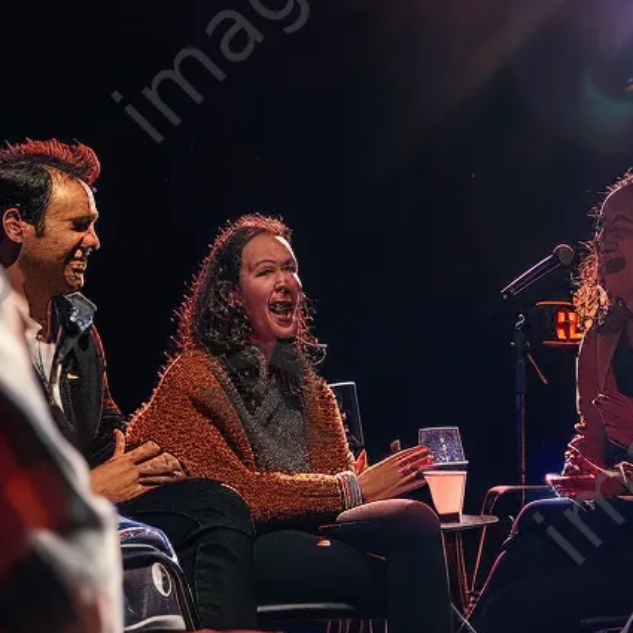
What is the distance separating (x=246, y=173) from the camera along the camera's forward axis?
267 inches

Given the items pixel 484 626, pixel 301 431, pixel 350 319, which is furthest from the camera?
pixel 350 319

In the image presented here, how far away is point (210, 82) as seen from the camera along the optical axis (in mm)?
6622

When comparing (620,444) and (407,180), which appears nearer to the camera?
(620,444)

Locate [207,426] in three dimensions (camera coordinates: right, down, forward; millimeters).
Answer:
(-313, 320, 3813)

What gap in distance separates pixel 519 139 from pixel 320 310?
5.22 ft

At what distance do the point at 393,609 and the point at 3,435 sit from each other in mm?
2746

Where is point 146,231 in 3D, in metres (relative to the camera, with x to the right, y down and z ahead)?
(-0.82, -0.42, 6.42)

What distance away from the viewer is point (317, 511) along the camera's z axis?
374 centimetres

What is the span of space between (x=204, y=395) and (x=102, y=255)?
8.62 feet

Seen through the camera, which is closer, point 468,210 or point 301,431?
point 301,431

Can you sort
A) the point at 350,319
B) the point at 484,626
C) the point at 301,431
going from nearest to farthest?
the point at 484,626
the point at 301,431
the point at 350,319

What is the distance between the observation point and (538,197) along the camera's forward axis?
7470 millimetres

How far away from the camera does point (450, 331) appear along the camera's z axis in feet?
24.1

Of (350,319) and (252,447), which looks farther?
(350,319)

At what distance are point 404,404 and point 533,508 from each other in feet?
12.3

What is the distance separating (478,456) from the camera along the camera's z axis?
23.9 feet

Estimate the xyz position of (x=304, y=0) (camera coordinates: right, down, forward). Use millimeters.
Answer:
(-60, -1688, 6913)

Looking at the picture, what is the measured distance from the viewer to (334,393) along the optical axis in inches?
175

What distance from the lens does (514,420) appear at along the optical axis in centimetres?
732

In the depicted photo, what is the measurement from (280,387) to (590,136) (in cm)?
404

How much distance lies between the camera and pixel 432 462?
12.7 ft

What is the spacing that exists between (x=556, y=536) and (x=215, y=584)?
898 mm
